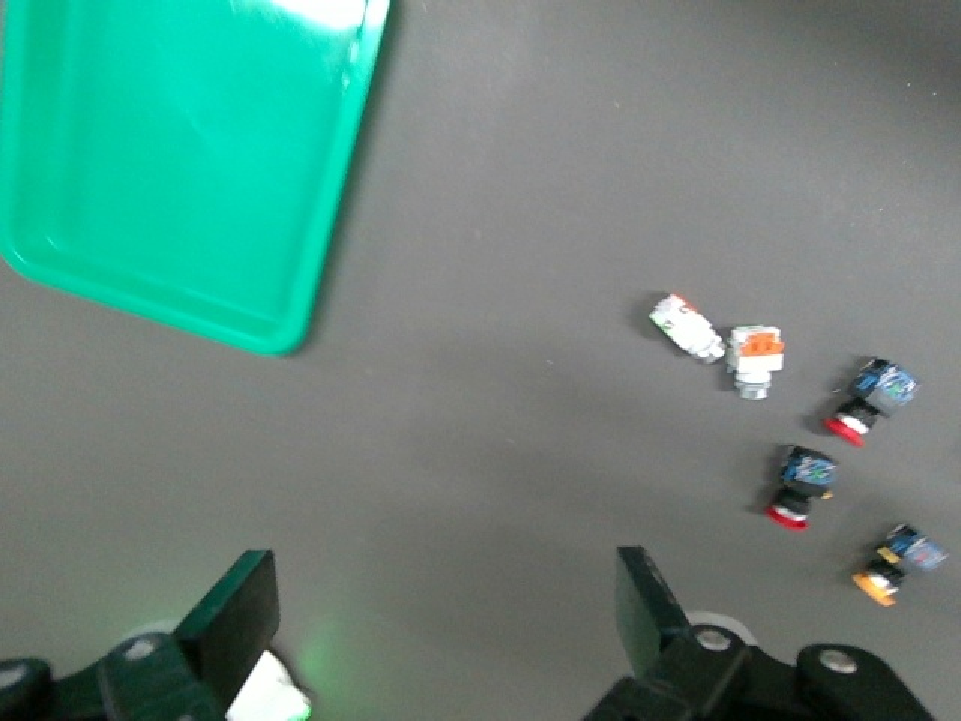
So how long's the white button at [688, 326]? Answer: 74mm.
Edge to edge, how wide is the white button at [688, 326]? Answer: 33mm.
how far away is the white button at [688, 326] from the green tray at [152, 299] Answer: 458mm.
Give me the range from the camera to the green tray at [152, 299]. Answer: 501mm.
